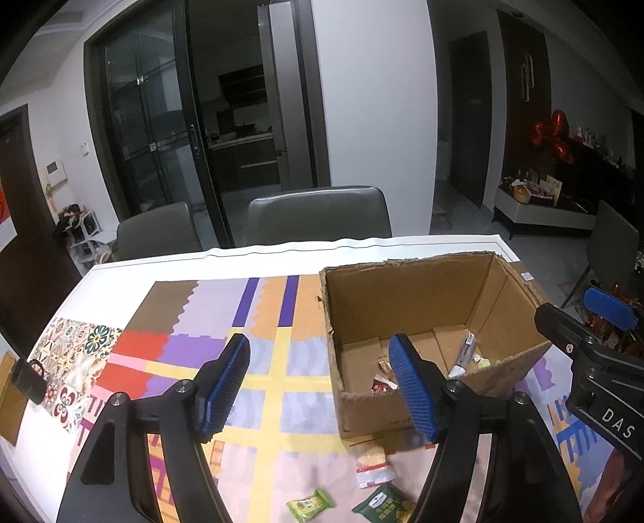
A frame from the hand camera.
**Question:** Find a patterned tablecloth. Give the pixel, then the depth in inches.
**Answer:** (266, 378), 13.1 inches

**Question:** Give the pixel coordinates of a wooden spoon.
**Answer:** This image doesn't seem to have a wooden spoon in it.

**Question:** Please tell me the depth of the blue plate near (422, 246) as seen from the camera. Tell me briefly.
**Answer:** The camera can't see the blue plate from here.

